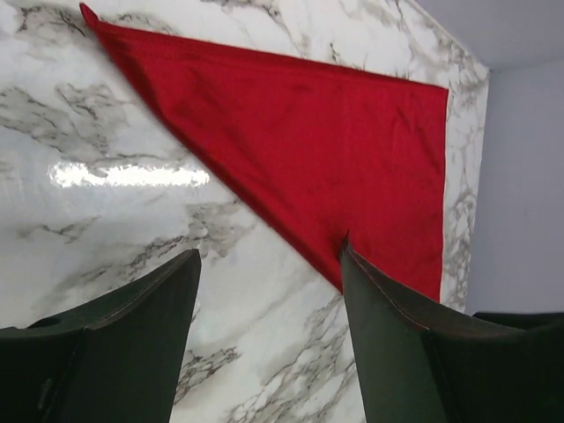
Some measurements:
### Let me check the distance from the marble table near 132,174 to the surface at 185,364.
About 5.0 inches.

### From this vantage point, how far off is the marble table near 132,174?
About 7.4 inches.

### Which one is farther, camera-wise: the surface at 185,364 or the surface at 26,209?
The surface at 185,364.

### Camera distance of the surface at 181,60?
About 7.8 inches.

